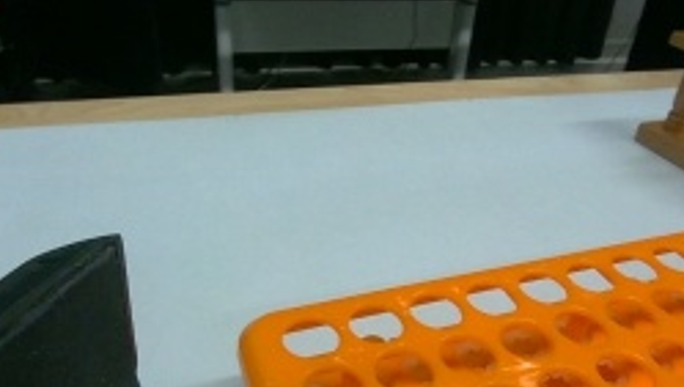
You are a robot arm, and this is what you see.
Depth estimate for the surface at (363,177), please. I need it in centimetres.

38.8 cm.

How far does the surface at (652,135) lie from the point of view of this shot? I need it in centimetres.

44.7 cm.

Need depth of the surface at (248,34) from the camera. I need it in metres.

1.772 m.

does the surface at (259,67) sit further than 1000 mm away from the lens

Yes.

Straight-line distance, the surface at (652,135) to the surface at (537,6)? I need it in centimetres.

223.7 cm.

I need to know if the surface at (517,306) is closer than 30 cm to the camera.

Yes.

